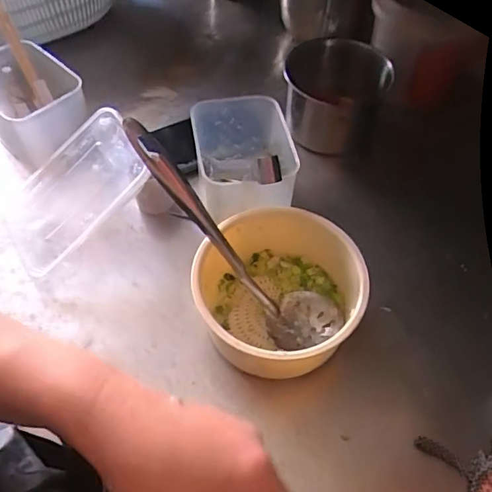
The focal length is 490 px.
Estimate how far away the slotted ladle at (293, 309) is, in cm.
42.8
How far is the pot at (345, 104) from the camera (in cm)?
58.5
